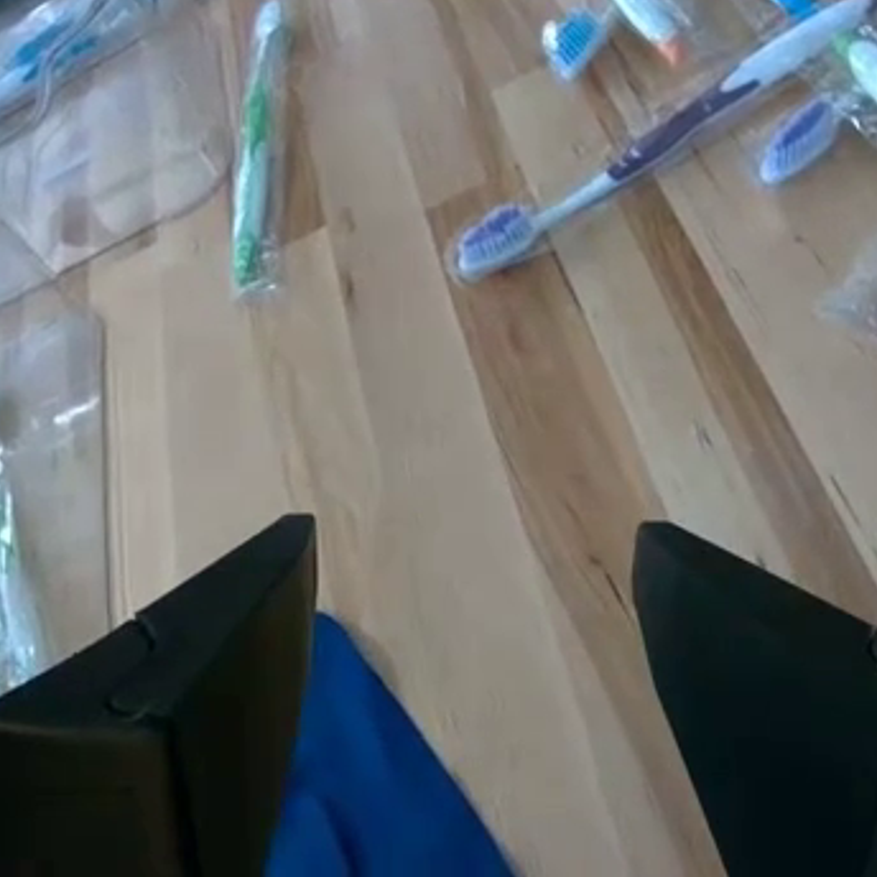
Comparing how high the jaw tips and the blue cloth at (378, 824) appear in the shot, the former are higher.
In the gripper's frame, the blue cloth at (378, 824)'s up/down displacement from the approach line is 13.7 cm down.
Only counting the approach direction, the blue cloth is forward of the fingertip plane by 9.1 cm.
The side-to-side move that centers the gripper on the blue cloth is 1.9 cm to the left.
